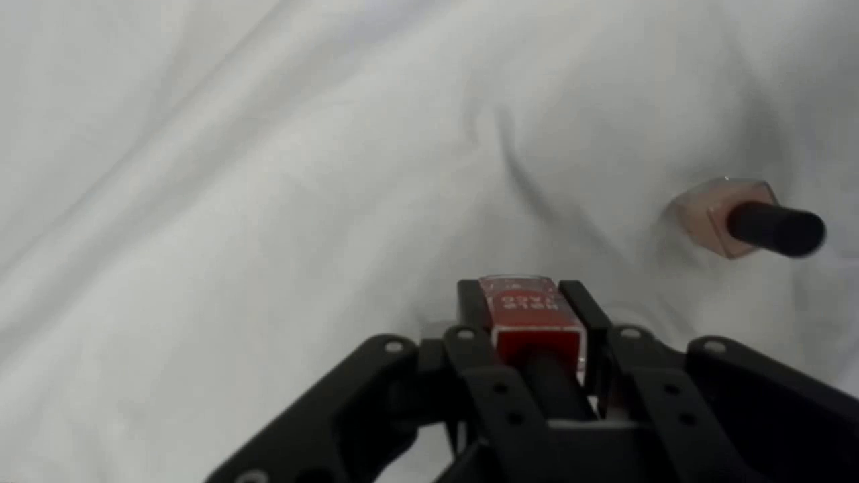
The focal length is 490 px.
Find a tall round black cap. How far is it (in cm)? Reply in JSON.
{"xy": [786, 230], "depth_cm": 17.4}
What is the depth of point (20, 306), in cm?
31.1
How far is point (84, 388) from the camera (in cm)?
31.9
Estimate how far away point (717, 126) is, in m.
0.239
